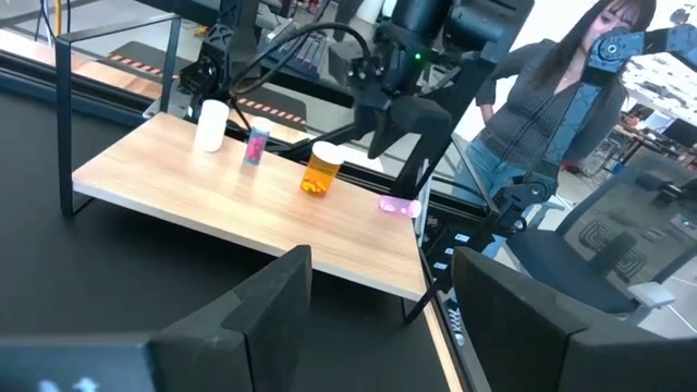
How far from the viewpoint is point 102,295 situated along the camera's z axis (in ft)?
0.988

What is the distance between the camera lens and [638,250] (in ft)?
5.247

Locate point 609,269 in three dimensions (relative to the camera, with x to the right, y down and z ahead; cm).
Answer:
(122.9, 33.6, 166.5)

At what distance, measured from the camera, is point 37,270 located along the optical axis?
0.295 m

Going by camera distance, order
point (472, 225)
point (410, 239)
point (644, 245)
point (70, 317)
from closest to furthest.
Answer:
point (70, 317), point (410, 239), point (472, 225), point (644, 245)

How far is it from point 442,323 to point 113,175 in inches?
16.20

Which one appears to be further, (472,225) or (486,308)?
(472,225)

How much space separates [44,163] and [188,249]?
19.4 cm

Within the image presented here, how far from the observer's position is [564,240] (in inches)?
73.59

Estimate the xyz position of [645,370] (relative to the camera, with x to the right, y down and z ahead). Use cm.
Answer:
(3.7, 2.2, 4.4)

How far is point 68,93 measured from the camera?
0.283 meters

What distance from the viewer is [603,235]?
172.5 cm

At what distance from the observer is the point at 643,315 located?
144.8 centimetres

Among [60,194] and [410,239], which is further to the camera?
[410,239]

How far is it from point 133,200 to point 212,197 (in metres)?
0.078

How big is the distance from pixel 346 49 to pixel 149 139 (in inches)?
10.28

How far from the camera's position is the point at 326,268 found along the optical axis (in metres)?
0.388

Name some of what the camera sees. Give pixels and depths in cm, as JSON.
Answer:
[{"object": "shelf", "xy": [252, 201], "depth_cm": 41.5}]
